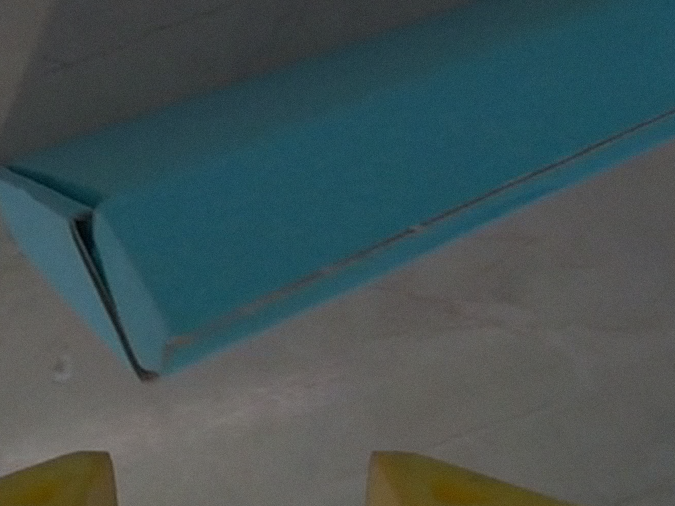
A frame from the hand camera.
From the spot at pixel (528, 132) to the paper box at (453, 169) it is 1.7 cm.
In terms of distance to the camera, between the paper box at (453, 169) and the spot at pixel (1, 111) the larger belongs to the spot at pixel (1, 111).
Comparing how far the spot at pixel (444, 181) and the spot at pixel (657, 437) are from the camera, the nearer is the spot at pixel (444, 181).
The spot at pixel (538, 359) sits 34.0 cm from the camera.
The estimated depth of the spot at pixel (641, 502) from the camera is 38.4 cm.
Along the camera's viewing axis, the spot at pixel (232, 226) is 11.8 cm out.
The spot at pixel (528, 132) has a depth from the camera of 13.8 cm.
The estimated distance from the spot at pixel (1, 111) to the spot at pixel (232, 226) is 13.7 cm.
